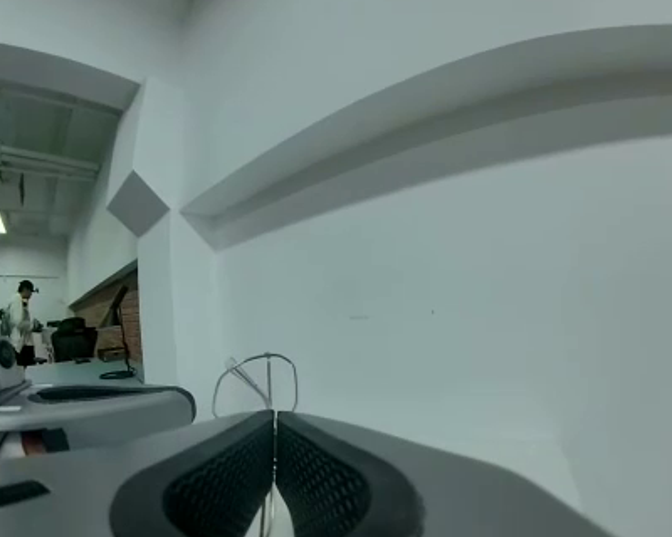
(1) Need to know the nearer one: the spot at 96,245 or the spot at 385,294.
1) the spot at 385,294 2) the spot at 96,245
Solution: 1) the spot at 385,294
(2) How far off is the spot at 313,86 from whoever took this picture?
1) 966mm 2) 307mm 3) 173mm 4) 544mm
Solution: 4) 544mm
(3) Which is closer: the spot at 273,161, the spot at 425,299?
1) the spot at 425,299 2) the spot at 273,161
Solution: 1) the spot at 425,299
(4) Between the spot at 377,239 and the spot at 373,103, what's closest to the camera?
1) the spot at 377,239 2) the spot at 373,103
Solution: 2) the spot at 373,103
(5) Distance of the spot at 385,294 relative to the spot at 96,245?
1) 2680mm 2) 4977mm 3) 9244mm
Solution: 1) 2680mm
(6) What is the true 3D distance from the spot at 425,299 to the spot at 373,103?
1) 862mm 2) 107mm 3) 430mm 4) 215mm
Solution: 3) 430mm
